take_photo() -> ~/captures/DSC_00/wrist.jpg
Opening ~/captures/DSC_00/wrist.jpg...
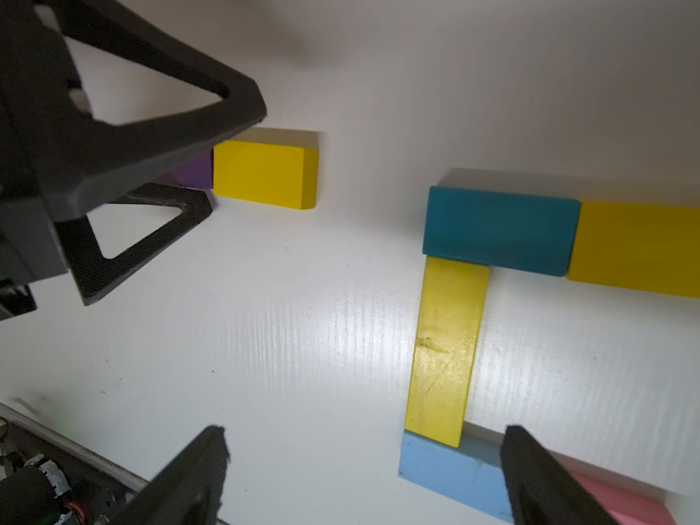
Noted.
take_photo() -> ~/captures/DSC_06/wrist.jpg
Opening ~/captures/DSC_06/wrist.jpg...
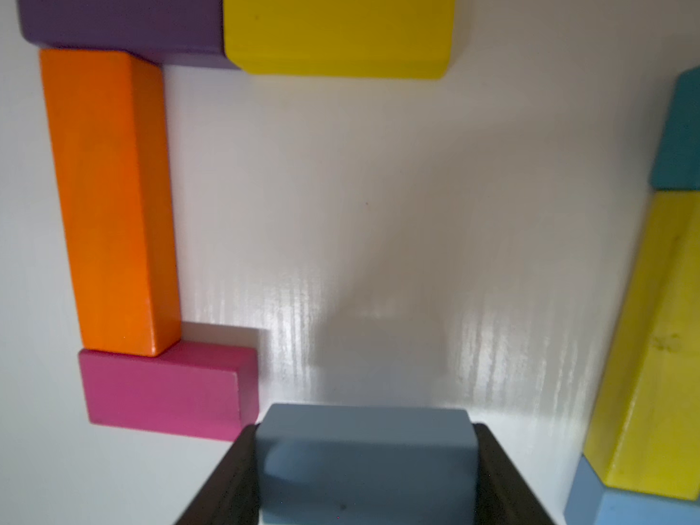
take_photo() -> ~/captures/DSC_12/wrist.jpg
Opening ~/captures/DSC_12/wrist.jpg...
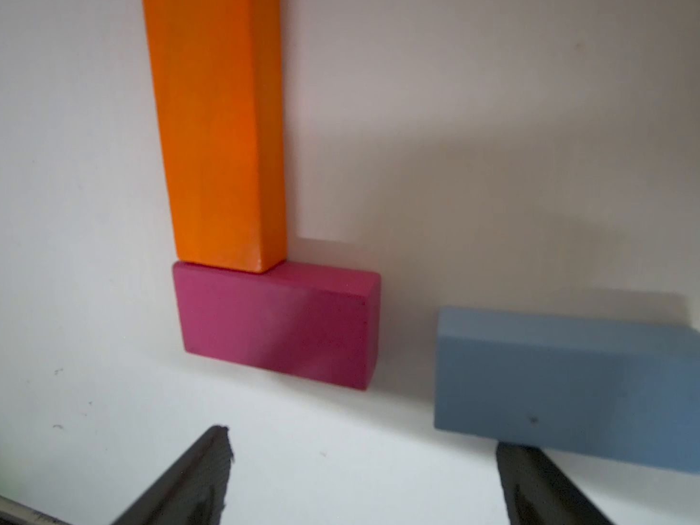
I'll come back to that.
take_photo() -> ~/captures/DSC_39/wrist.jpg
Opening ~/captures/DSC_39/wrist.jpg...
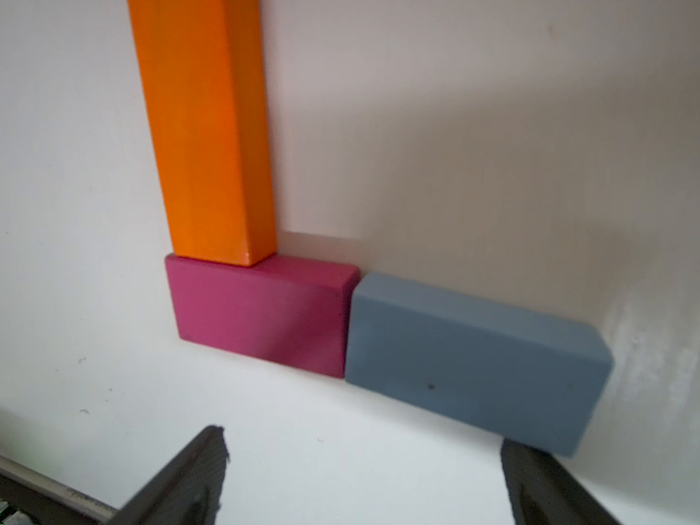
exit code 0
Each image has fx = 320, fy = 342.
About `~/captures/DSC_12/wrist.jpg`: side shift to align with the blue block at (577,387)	right: 51 mm
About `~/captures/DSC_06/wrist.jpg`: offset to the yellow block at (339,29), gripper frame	left: 6 mm, up: 103 mm, forward: 45 mm
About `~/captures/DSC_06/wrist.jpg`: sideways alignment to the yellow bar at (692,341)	right: 100 mm
